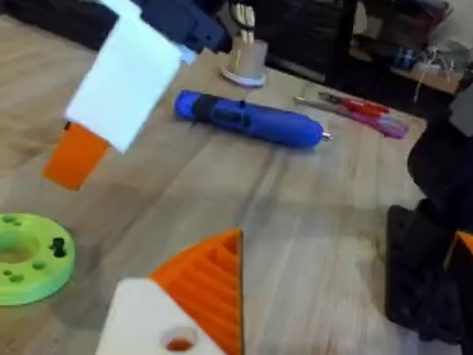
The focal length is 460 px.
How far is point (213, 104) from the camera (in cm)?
63.3
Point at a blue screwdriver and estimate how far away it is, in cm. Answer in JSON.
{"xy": [247, 119], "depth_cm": 63.1}
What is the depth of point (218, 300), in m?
0.12
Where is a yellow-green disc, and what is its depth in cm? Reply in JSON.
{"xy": [10, 256], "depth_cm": 36.9}
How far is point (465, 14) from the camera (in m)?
2.24
